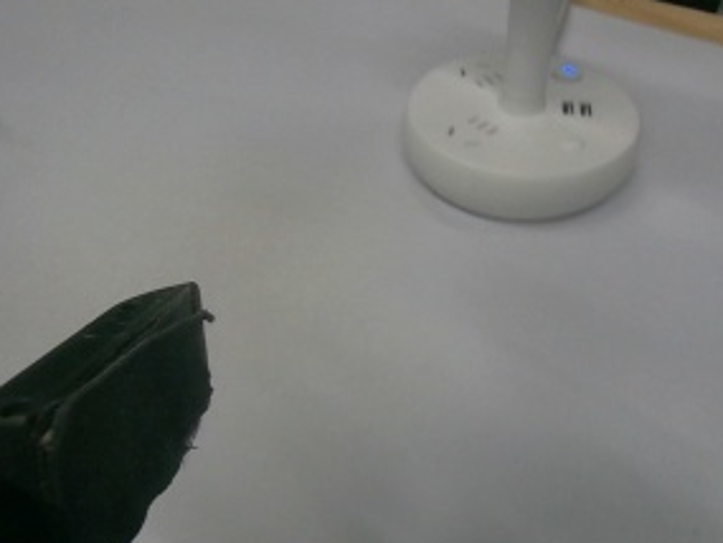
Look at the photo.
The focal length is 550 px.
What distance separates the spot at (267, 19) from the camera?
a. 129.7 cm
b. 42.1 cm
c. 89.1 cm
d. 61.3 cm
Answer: b
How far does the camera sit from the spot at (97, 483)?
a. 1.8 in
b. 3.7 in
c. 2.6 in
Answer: c
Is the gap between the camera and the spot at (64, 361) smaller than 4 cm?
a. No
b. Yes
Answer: a
